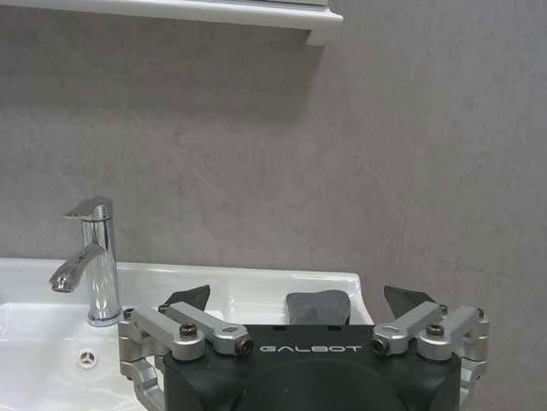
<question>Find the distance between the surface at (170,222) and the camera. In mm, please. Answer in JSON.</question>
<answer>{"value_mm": 606}</answer>
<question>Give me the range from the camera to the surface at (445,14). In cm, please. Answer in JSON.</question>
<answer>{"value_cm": 55.2}</answer>
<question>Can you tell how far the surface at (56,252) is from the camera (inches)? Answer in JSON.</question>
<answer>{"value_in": 24.0}</answer>
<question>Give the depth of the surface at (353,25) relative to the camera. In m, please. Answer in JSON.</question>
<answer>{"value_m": 0.552}</answer>
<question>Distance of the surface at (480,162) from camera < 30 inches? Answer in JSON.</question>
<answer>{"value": true}</answer>
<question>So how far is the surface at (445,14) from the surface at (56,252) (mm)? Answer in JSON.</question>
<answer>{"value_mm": 726}</answer>
